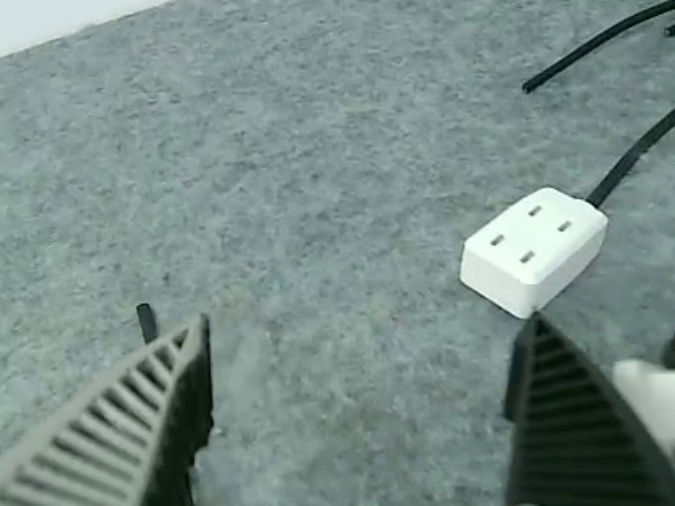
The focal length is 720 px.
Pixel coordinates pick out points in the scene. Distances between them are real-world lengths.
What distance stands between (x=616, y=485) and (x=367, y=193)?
232 mm

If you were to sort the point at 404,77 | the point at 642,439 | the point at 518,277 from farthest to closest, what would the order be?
1. the point at 404,77
2. the point at 518,277
3. the point at 642,439

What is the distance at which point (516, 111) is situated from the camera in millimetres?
335

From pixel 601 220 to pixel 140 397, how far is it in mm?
205

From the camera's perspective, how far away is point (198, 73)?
392 mm

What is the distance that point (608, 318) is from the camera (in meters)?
0.259

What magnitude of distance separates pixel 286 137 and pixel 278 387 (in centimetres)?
13.6

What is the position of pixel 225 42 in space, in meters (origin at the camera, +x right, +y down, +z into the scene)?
(-0.064, -0.122, 0.409)

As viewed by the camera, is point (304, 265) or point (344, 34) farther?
point (344, 34)

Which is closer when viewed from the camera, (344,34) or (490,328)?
(490,328)

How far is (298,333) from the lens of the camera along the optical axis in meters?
0.271

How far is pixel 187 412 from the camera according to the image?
0.348 feet

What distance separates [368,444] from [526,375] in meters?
0.134

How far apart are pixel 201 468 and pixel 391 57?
0.762ft

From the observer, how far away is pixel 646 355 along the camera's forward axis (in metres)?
0.248

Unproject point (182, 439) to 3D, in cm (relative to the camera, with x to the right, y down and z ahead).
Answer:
(-2.2, 2.6, 10.2)

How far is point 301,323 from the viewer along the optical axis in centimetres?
27.4

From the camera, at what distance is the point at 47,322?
29.0 centimetres

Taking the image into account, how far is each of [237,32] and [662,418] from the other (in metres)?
0.348

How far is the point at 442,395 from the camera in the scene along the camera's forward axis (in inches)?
9.76

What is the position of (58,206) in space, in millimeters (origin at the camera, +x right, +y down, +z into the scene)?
(-132, -22, 335)

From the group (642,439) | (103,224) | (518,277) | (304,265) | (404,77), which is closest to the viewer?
(642,439)

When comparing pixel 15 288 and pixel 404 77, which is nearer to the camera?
pixel 15 288
